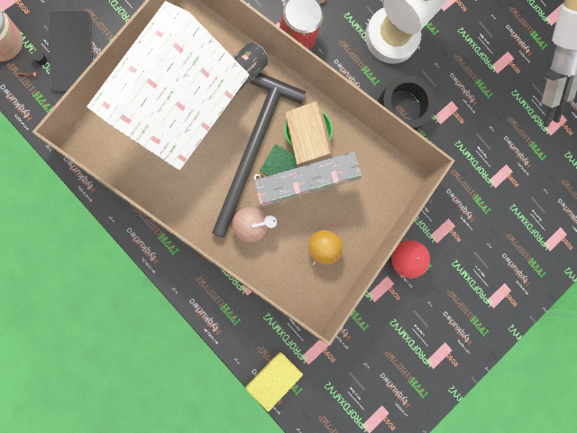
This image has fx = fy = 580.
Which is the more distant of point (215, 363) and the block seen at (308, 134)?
point (215, 363)
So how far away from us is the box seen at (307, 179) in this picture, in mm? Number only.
1016
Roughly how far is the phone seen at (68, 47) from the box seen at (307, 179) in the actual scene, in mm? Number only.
511
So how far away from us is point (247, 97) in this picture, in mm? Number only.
1127
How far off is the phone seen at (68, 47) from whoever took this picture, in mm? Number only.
1097
